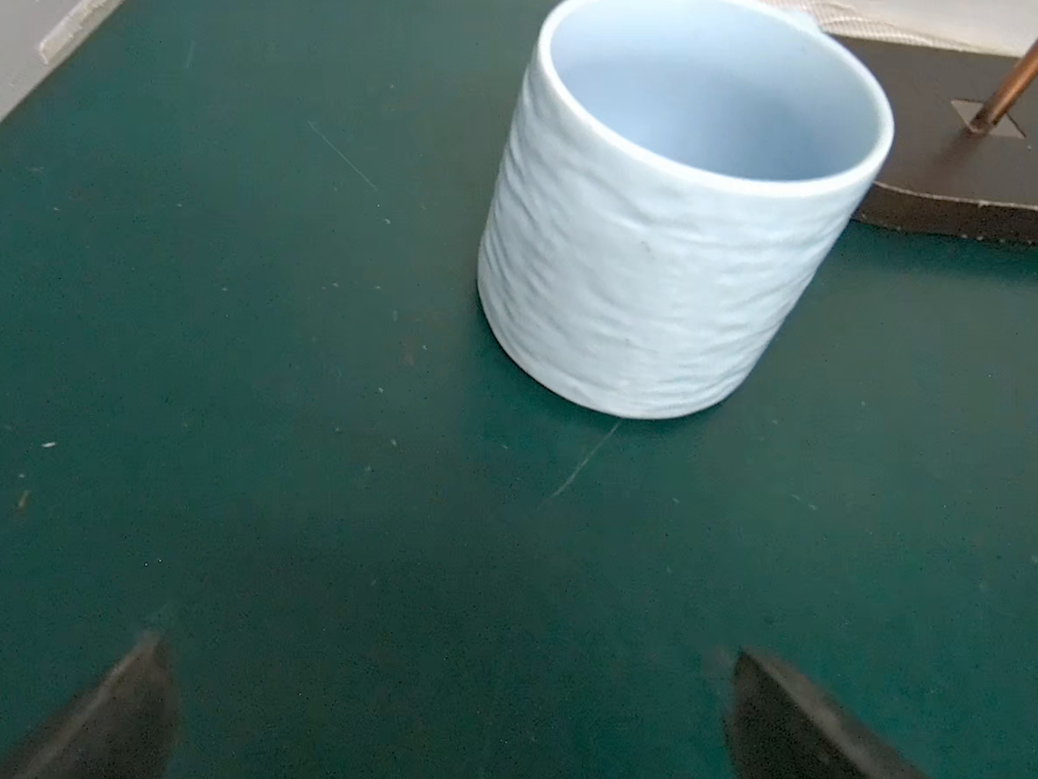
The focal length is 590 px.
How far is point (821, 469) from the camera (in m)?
0.187
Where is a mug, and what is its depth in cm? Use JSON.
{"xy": [700, 131], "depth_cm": 19.8}
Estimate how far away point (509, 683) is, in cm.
14.6
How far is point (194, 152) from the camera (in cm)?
24.9
